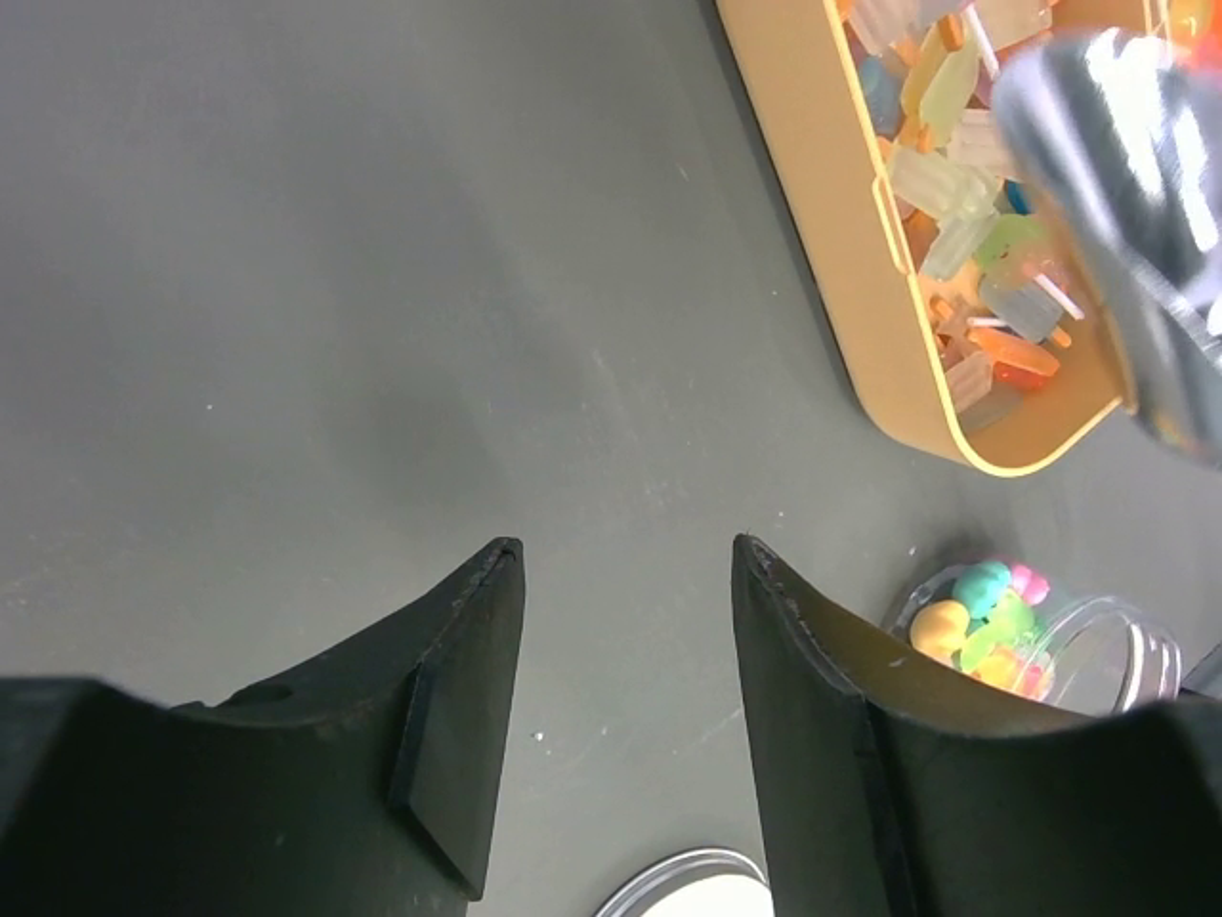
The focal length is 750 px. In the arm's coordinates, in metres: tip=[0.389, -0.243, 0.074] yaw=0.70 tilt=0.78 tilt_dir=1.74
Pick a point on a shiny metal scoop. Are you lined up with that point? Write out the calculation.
Shiny metal scoop: at (1110, 125)
Spot straight below the gripper: (534, 493)
Offset right in the image ≈ 0.090 m
Offset up in the image ≈ 0.082 m
Image right, in the arm's axes = (cos(yaw), sin(yaw)) = (cos(0.70), sin(0.70)) = (0.765, 0.644)
Image up, in the arm's axes = (-sin(yaw), cos(yaw)) = (-0.644, 0.765)
Move = offset right × image right + offset up × image up = 0.090 × (0.765, 0.644) + 0.082 × (-0.644, 0.765) = (0.016, 0.121) m
Target = tip + move = (0.389, -0.243) + (0.016, 0.121) = (0.405, -0.122) m
Length of the move = √(0.016² + 0.121²) = 0.122 m
Lined up (within 0.02 m)? 0.122 ≥ 0.02, so no
